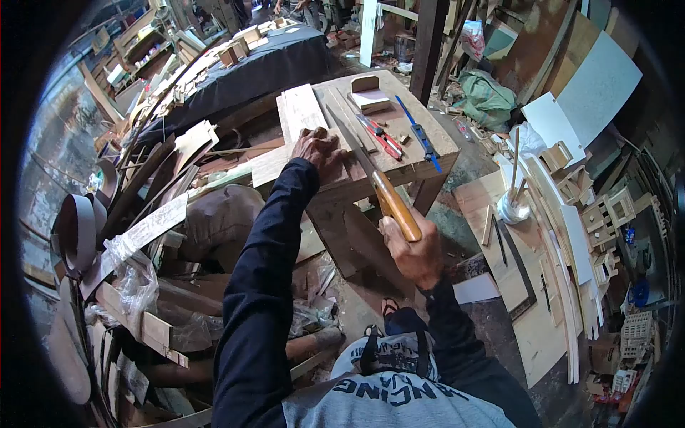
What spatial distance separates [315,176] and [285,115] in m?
0.28

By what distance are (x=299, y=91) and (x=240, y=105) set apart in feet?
4.87

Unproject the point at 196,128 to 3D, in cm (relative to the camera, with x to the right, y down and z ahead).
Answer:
(-88.7, -52.1, 91.3)

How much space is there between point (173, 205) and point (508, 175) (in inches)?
41.99

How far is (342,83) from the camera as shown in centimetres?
60.4

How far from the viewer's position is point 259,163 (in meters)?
0.46

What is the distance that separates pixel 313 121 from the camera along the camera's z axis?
510mm

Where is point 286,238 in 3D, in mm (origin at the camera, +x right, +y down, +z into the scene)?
(-110, 27, 339)

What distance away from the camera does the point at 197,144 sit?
0.81 m

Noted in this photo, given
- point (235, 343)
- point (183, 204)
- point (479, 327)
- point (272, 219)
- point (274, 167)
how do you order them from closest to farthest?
point (235, 343) < point (272, 219) < point (274, 167) < point (183, 204) < point (479, 327)

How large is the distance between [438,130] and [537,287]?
1.658 feet

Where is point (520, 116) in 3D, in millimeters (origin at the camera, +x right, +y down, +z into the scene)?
(1743, -1105, 1623)

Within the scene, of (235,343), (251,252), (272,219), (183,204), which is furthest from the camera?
(183,204)

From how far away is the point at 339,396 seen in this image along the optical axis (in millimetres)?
212

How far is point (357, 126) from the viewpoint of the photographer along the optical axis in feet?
1.67

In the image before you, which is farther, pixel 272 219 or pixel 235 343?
pixel 272 219

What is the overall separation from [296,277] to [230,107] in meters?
1.56

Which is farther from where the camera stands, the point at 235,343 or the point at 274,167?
the point at 274,167

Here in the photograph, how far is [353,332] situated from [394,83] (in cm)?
127.4

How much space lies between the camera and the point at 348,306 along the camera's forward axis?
1.28 m

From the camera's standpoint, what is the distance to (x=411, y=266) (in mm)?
276

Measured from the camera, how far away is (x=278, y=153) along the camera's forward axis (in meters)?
0.47

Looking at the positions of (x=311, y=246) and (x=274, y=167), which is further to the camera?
(x=311, y=246)
